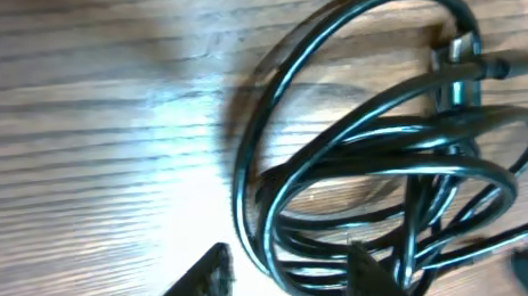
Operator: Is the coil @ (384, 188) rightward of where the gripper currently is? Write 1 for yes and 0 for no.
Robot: 1
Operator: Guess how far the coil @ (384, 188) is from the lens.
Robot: Measured from the camera, the coil @ (384, 188) is 6.6 inches away.
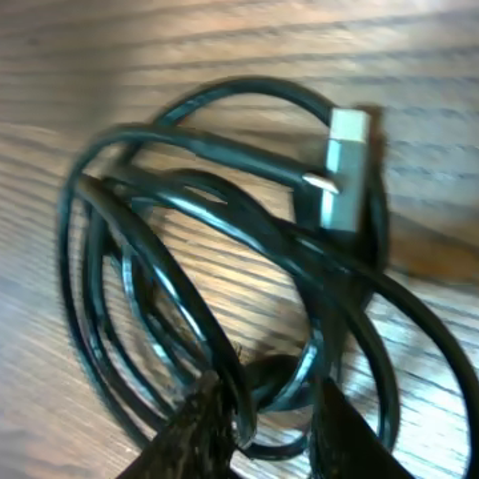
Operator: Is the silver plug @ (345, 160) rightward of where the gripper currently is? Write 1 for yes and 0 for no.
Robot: 1
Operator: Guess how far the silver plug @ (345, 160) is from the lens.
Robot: Measured from the camera, the silver plug @ (345, 160) is 4.1 inches away.
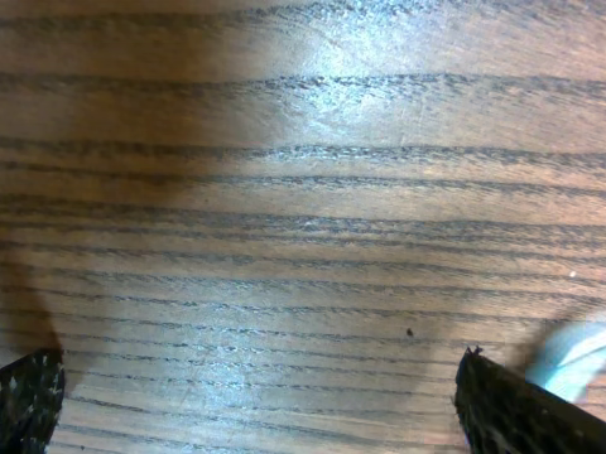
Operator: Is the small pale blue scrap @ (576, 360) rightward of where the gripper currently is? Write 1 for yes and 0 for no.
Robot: 1
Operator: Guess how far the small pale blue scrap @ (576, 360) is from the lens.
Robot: Measured from the camera, the small pale blue scrap @ (576, 360) is 4.5 inches away.
